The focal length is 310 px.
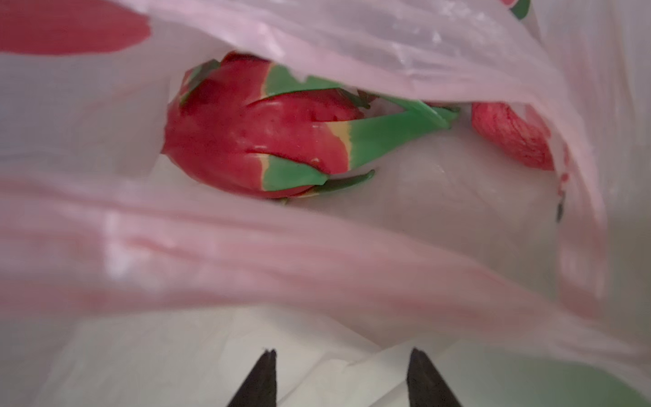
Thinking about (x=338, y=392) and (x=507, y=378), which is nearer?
(x=507, y=378)

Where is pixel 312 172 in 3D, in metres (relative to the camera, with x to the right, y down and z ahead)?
(-0.007, -0.018, 0.187)

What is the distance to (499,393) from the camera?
0.170 meters

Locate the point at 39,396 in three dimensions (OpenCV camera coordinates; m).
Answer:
(-0.216, 0.136, 0.250)

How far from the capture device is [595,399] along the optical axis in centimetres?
15.7

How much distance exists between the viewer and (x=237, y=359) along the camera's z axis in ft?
0.716

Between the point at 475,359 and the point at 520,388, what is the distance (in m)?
0.025

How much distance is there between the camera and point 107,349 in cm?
24.9

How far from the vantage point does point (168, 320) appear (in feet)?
0.794

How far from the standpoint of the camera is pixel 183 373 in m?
0.226

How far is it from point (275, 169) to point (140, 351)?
0.565ft

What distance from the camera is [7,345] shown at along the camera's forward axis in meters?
0.263

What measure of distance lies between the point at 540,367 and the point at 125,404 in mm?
273

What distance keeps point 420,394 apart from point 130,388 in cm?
23.8

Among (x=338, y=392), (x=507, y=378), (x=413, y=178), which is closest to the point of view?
(x=507, y=378)

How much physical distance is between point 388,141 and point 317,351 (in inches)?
5.37

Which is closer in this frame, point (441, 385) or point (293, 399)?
point (441, 385)

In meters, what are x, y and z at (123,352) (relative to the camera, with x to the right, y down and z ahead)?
(-0.151, 0.105, 0.244)

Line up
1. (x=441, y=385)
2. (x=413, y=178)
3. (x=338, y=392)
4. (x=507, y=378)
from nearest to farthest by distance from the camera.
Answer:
(x=441, y=385), (x=507, y=378), (x=338, y=392), (x=413, y=178)

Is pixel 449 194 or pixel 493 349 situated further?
pixel 449 194

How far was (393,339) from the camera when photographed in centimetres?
19.4

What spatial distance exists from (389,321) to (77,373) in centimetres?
24.0

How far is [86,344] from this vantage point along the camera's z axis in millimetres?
255
